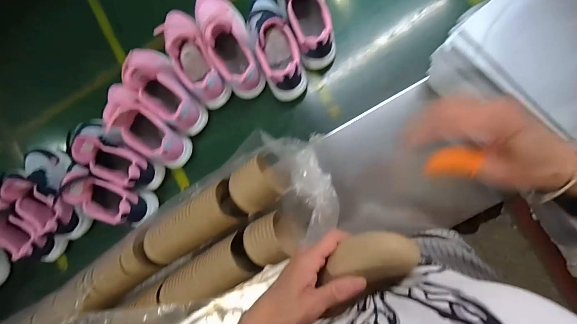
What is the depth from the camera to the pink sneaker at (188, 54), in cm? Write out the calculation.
Opposite edges: (167, 13), (221, 106)
Actual span across the line of sight ≈ 22.4 cm
Span in the image = √((221 − 167)² + (106 − 13)²) = 108 px
Focal length ≈ 280 px
Depth = focal length × actual span / span in the image = 280 × 22.4 / 108 = 58.1 cm
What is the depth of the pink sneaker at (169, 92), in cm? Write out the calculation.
Opposite edges: (128, 53), (203, 128)
Actual span across the line of sight ≈ 21.7 cm
Span in the image = √((203 − 128)² + (128 − 53)²) = 106 px
Depth = focal length × actual span / span in the image = 280 × 21.7 / 106 = 57.3 cm
